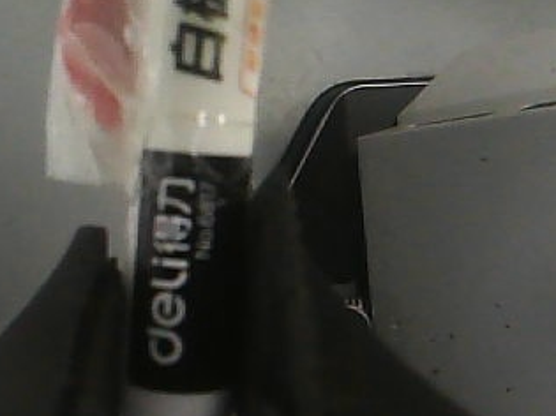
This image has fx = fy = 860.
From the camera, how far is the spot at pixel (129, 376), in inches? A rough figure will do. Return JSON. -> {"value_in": 5}
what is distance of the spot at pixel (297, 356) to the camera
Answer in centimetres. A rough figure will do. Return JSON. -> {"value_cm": 9}
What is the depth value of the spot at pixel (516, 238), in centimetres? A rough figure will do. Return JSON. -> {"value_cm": 65}
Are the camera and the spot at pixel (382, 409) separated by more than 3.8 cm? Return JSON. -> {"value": true}
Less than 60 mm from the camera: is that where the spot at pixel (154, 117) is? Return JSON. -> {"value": false}
